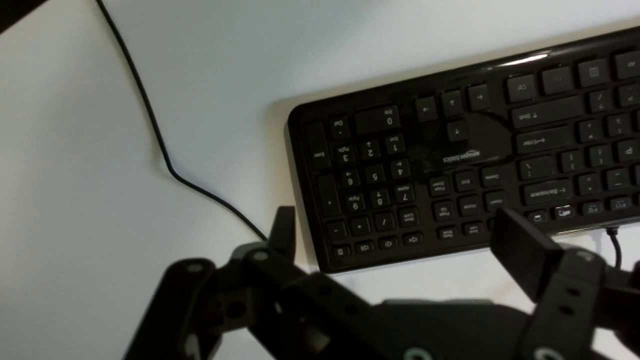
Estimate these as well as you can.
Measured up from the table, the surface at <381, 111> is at 1.7 cm.
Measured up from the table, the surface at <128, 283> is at 0.0 cm.
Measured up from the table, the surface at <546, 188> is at 2.1 cm.
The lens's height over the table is 29.5 cm.
